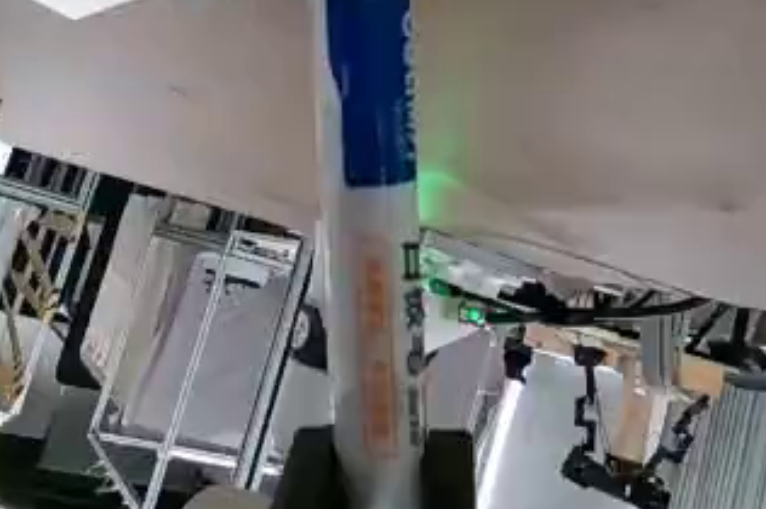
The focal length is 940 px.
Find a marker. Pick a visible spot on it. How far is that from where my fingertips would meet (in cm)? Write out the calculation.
Where the fingertips would meet: pixel (390, 466), depth ≈ 15.6 cm
Marker: pixel (362, 253), depth ≈ 12.9 cm
Forward = object depth − fingertip depth = 12.9 − 15.6 = -2.7 cm
Right of the fingertips ≈ -0.2 cm
Down from the fingertips ≈ -3.9 cm
Straight-line distance = √(forward² + right² + down²) = √((-2.7)² + (-0.2)² + (-3.9)²) = 4.7 cm
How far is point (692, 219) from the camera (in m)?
0.431
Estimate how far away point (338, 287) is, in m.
0.131
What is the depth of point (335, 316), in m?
0.133
